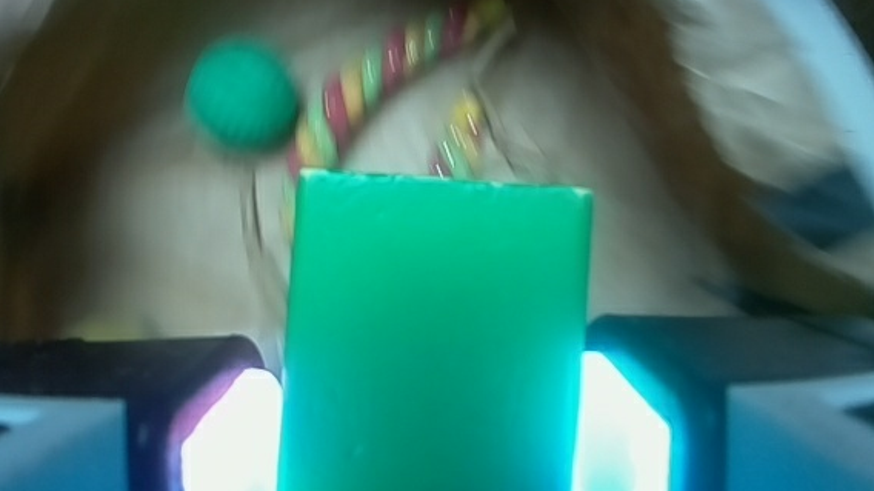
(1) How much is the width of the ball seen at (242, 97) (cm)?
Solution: 4.4 centimetres.
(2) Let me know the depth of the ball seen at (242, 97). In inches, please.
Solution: 7.8 inches.
